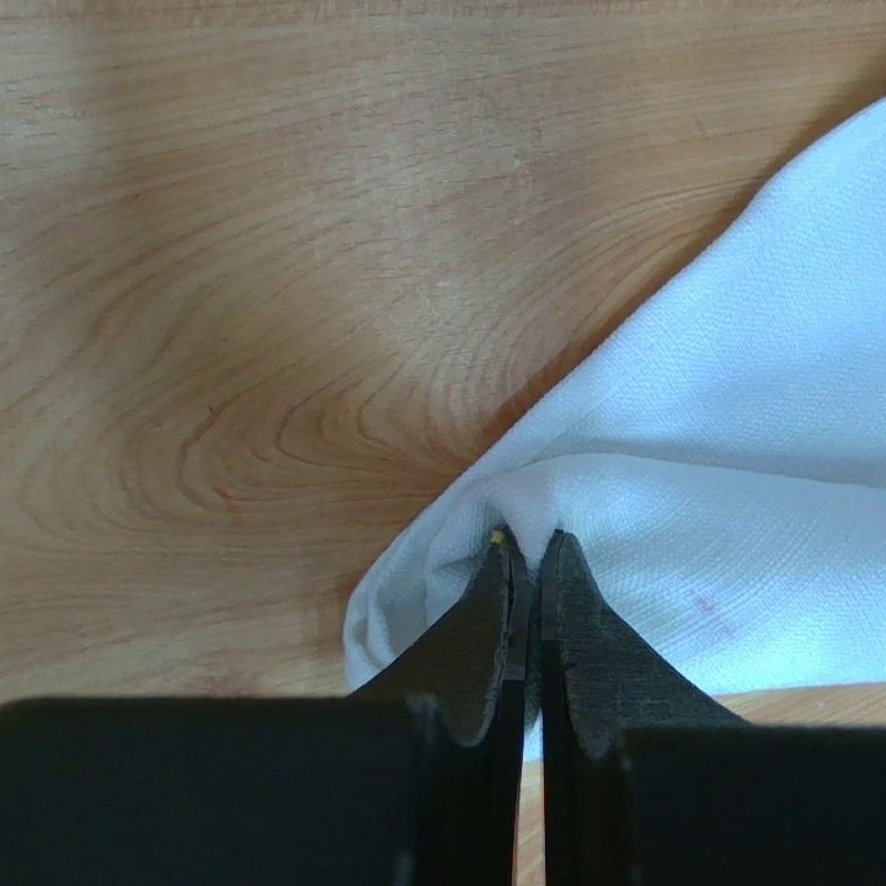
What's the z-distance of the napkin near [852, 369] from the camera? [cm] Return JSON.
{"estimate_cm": 17.8}
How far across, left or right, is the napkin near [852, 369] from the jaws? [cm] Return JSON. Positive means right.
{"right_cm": 7.0}
